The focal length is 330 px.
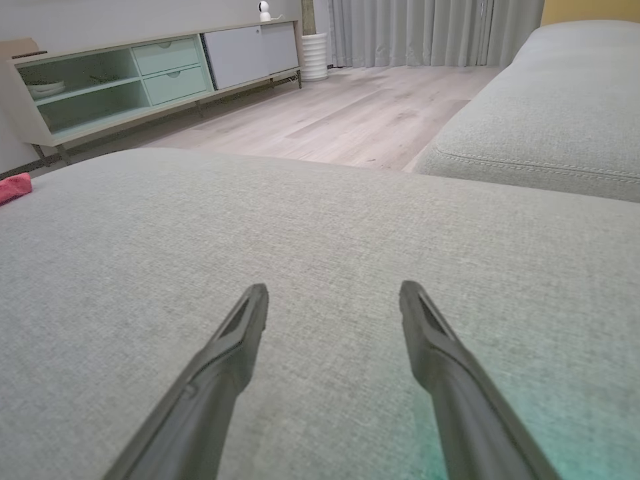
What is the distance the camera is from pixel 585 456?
0.077 metres

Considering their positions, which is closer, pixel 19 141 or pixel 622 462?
pixel 622 462

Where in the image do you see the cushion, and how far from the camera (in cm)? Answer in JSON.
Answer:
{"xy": [330, 201], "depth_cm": 23.1}

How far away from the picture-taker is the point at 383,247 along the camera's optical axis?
17.1 cm

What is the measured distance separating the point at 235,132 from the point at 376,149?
895 mm

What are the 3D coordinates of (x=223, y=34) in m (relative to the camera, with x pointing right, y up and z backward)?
(-0.602, 1.285, -2.155)

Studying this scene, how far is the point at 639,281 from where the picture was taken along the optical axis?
0.129 metres

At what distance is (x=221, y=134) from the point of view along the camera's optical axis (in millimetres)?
1933

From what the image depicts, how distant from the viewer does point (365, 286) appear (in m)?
0.145

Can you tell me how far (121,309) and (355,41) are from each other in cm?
398.1

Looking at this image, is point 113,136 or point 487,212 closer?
point 487,212

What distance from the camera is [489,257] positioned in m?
0.153

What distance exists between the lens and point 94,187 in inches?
12.63

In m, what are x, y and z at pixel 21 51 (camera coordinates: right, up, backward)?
(-1.373, 0.867, -1.538)

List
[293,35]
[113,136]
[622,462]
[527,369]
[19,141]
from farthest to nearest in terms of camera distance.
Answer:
[293,35] → [113,136] → [19,141] → [527,369] → [622,462]

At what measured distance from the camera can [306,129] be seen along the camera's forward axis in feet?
5.960

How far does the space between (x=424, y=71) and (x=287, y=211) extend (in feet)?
10.745

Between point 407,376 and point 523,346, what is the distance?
43 millimetres
